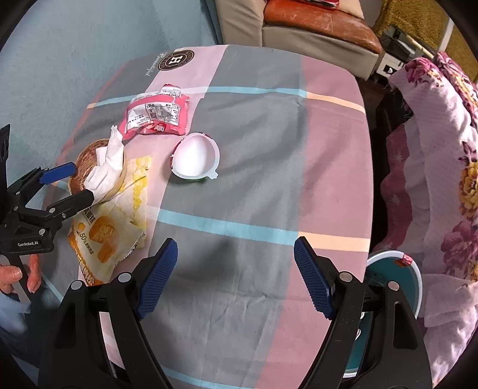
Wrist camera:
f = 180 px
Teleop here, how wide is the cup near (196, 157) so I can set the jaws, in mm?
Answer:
55
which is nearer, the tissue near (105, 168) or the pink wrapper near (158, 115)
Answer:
tissue
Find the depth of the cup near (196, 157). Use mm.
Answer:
205
